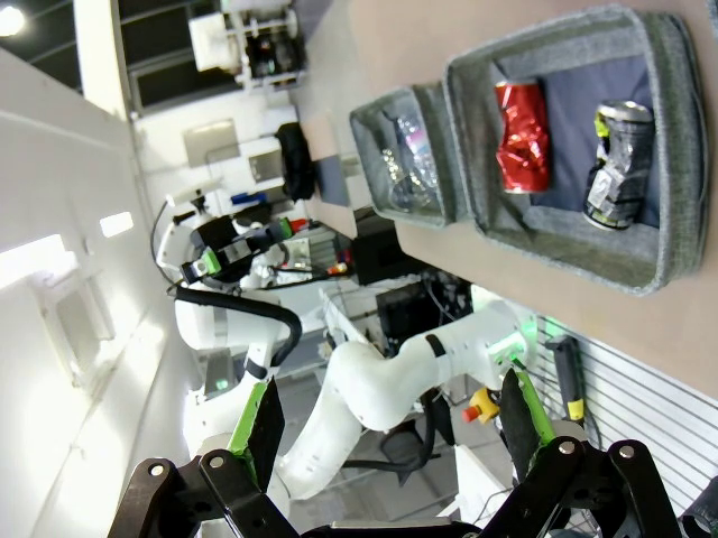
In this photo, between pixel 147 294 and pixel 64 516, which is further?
pixel 147 294

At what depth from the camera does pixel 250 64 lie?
3.37 metres

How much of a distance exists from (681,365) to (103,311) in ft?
10.50

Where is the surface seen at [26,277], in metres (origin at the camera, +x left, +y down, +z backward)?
(1.920, -0.008, -1.848)

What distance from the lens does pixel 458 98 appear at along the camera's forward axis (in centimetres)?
44.8

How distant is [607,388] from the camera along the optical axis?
604mm

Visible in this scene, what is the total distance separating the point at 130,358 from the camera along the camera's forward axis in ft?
9.30

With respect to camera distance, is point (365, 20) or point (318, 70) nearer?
point (365, 20)

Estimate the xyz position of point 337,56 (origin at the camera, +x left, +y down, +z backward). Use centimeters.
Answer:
(14.9, -166.4, -278.4)

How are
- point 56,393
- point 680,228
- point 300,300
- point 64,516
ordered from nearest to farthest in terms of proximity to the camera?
point 680,228 → point 64,516 → point 56,393 → point 300,300

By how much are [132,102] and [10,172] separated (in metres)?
2.09

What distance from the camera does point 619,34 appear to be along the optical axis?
0.26m

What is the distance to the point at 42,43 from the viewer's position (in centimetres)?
275.5

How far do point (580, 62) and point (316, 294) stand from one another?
255.9cm

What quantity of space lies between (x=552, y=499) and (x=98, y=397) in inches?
112.50

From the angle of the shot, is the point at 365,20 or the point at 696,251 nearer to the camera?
the point at 696,251

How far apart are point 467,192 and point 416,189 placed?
302mm

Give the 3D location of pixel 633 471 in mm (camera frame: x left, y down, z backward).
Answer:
(-68, 47, -77)

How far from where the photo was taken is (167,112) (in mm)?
3812

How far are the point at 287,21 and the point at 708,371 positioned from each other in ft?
13.23

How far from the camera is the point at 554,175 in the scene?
42.4cm

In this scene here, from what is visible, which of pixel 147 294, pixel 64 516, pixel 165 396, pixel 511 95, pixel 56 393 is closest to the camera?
pixel 511 95

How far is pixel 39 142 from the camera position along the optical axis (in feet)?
7.26
